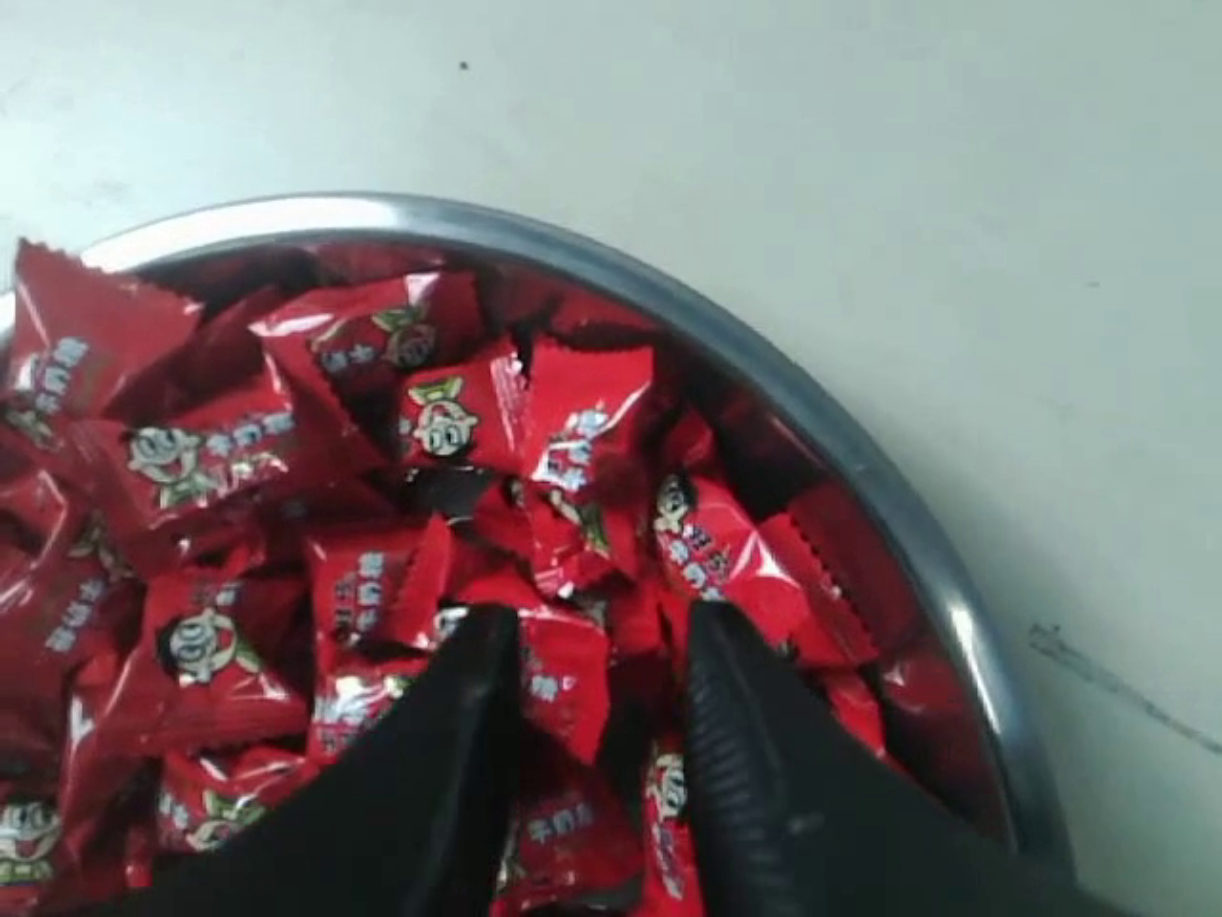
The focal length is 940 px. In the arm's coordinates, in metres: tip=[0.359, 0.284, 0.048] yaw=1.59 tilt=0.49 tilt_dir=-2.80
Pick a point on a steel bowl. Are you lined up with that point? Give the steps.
Steel bowl: at (783, 425)
Where the gripper would land: (642, 627)
Gap right in the picture ≈ 0.024 m
Gap up in the picture ≈ 0.034 m
Picture right, in the arm's axes = (cos(yaw), sin(yaw)) = (cos(1.59), sin(1.59)) = (-0.019, 1.000)
Picture up, in the arm's axes = (-sin(yaw), cos(yaw)) = (-1.000, -0.019)
Move = gap right × picture right + gap up × picture up = 0.024 × (-0.019, 1.000) + 0.034 × (-1.000, -0.019) = (-0.034, 0.023) m
New position = tip + move = (0.359, 0.284) + (-0.034, 0.023) = (0.325, 0.307) m
Length of the move = √((-0.034)² + 0.023²) = 0.041 m
Lined up (within 0.02 m)? 0.041 ≥ 0.02, so no
